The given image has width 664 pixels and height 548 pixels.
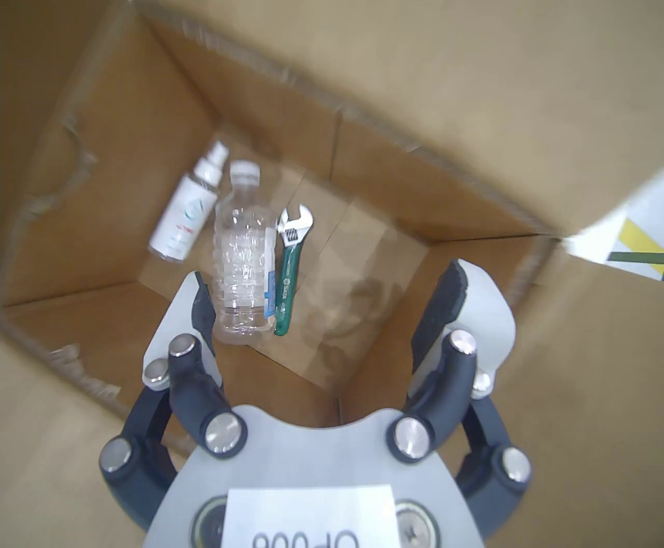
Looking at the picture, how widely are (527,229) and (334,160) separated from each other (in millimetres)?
151

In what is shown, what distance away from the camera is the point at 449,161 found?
13.0 cm

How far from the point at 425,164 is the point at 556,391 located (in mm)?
132

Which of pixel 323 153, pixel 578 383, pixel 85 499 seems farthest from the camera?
pixel 323 153

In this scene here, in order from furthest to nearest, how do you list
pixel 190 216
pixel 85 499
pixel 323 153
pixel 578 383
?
1. pixel 190 216
2. pixel 323 153
3. pixel 85 499
4. pixel 578 383

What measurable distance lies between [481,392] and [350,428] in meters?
0.048

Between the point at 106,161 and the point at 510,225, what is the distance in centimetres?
28.5

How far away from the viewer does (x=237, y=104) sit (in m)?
0.209

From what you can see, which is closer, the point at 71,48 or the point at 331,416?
the point at 71,48

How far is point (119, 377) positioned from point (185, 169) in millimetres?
209

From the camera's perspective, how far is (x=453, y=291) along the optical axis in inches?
3.40

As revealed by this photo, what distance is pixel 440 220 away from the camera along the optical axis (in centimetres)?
20.9

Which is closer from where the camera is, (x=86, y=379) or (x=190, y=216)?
(x=86, y=379)

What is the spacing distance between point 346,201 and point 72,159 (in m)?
0.232

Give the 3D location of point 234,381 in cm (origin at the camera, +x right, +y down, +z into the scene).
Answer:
(-8.4, 10.8, 23.3)

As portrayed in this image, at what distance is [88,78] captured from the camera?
0.134 m

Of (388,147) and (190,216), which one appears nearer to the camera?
(388,147)

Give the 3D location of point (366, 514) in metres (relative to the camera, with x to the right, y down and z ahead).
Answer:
(0.008, 0.047, 0.044)

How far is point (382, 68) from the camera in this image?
0.114m

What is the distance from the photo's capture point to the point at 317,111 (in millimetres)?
151

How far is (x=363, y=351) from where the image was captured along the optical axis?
0.973 feet

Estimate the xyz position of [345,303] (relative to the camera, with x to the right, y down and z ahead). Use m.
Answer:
(0.025, 0.044, 0.295)

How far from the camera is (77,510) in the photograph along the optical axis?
0.123 m
